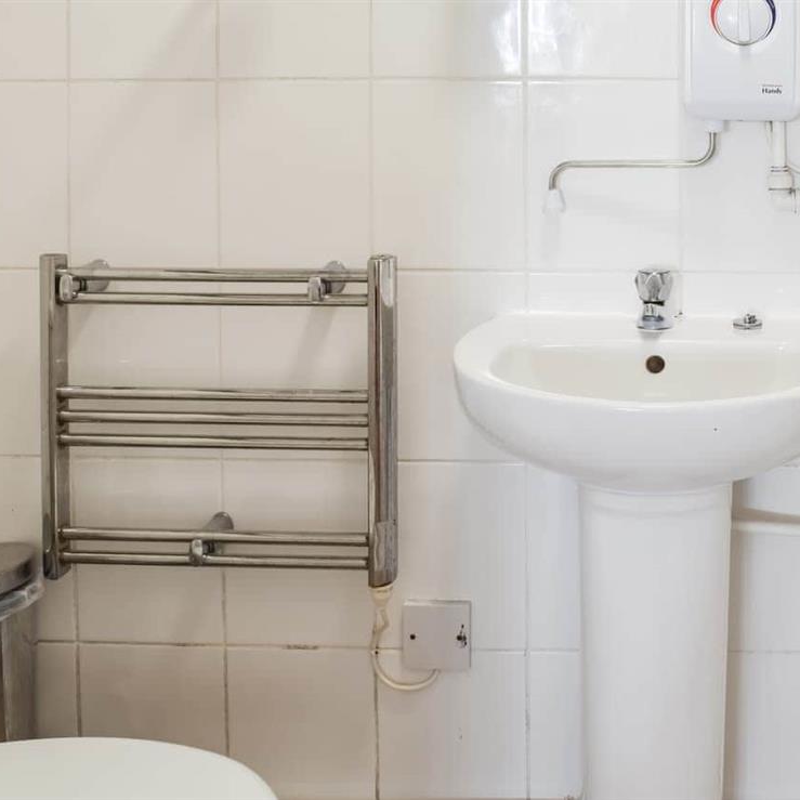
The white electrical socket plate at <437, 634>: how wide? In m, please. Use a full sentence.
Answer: Measured across, the white electrical socket plate at <437, 634> comes to 0.092 metres.
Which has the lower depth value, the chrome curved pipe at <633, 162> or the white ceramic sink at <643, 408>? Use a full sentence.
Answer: For the chrome curved pipe at <633, 162> versus the white ceramic sink at <643, 408>, closer to the camera is the white ceramic sink.
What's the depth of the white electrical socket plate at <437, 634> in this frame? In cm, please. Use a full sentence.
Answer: In camera coordinates, the white electrical socket plate at <437, 634> has a depth of 218.5 centimetres.
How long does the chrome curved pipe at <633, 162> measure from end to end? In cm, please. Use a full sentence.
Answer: From one end to the other, the chrome curved pipe at <633, 162> is roughly 21.0 centimetres.
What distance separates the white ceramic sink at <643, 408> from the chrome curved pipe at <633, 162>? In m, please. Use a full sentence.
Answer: The Euclidean distance from the white ceramic sink at <643, 408> to the chrome curved pipe at <633, 162> measures 0.468 metres.
